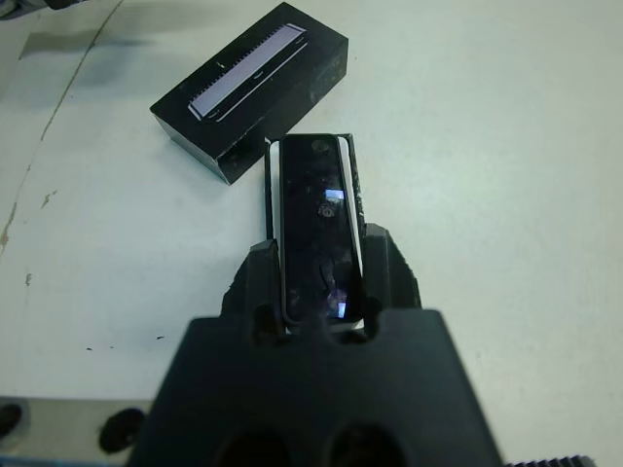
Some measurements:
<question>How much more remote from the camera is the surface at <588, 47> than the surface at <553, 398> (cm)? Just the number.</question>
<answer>6</answer>
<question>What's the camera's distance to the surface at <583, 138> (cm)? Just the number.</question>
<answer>18</answer>
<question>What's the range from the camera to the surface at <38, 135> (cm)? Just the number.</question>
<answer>19</answer>
